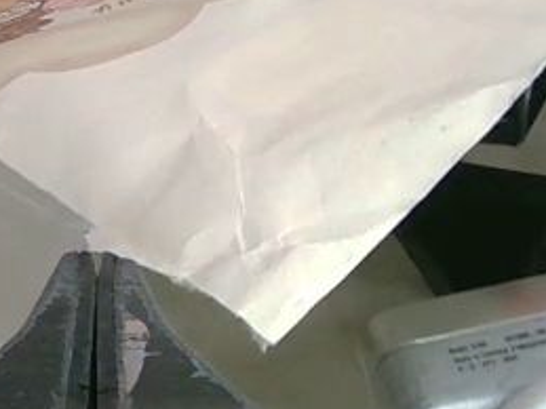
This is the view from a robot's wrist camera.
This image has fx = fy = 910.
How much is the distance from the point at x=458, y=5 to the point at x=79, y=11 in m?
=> About 0.075 meters
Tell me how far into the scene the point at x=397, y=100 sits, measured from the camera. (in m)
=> About 0.154 meters
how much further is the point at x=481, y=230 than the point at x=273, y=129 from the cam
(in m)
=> About 0.114 meters
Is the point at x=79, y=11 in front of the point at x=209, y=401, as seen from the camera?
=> No
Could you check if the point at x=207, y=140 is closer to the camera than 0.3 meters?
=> Yes
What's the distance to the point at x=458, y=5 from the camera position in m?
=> About 0.174 meters
